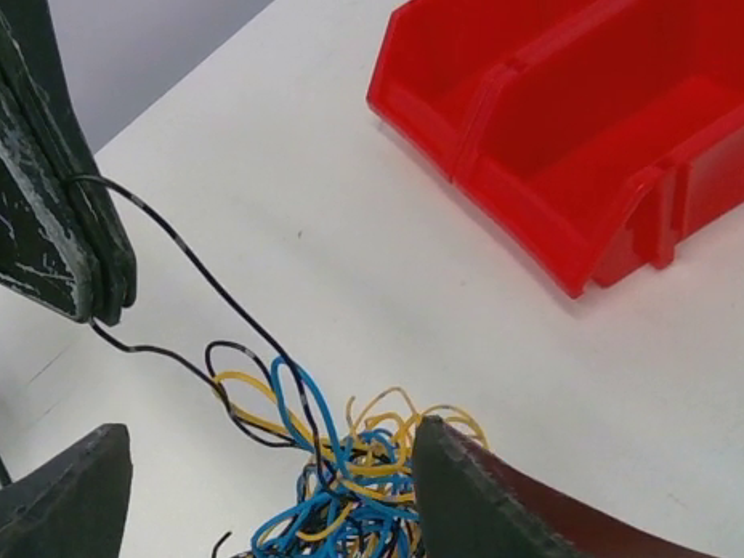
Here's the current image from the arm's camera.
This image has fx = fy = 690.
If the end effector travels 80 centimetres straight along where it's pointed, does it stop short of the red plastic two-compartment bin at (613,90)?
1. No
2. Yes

1

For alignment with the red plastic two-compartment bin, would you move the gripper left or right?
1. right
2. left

1

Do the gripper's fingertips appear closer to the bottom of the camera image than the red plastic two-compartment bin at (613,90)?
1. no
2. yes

2

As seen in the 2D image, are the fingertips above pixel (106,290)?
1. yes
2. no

2

